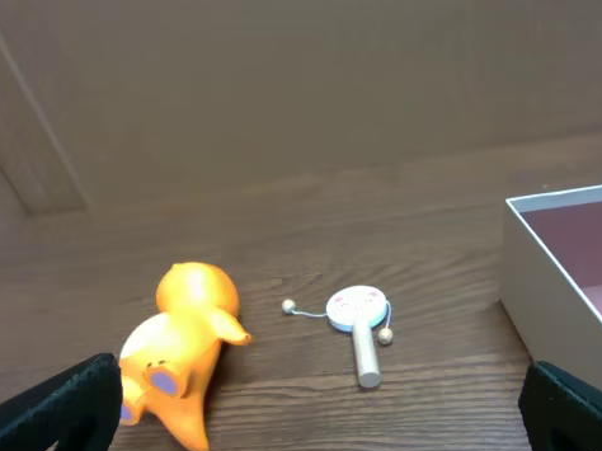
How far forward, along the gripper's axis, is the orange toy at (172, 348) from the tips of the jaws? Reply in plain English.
Depth-wise, along the approach, the orange toy at (172, 348) lies in front of the fingers by 12 cm.
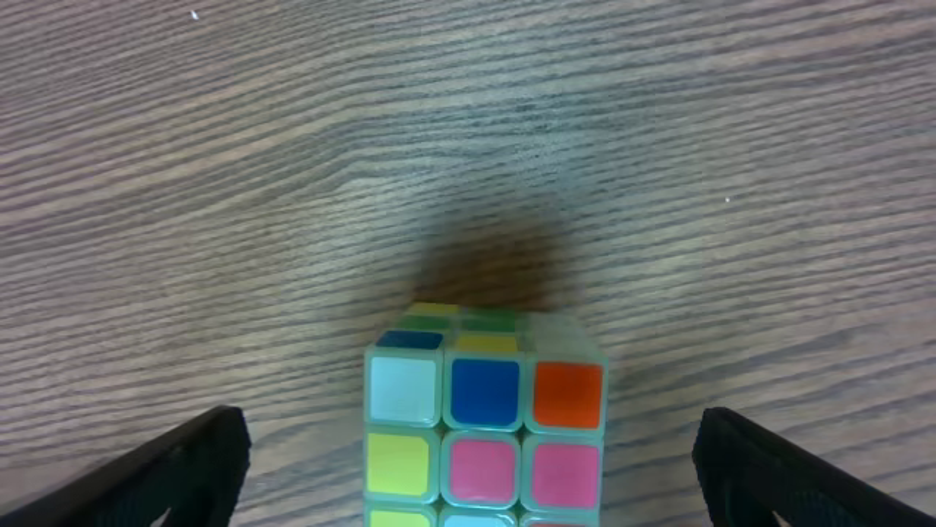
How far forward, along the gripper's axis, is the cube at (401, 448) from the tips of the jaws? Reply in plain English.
Depth-wise, along the approach, the cube at (401, 448) lies in front of the fingers by 1 cm.
